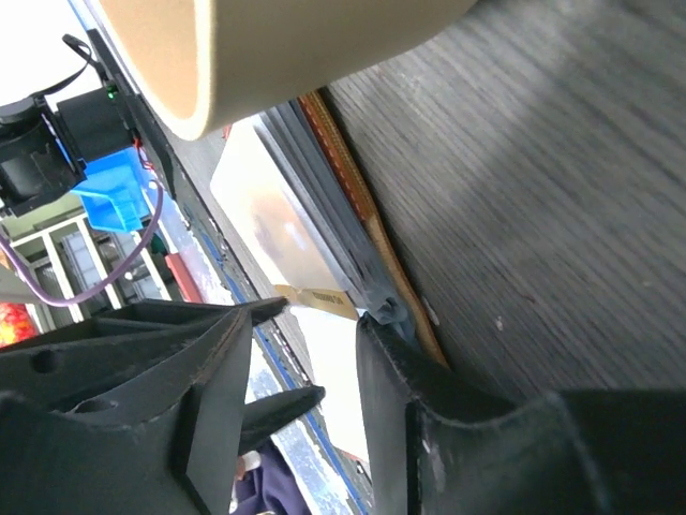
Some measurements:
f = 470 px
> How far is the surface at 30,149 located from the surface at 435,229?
approximately 421 millimetres
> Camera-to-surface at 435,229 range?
approximately 101 millimetres
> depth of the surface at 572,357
approximately 82 millimetres
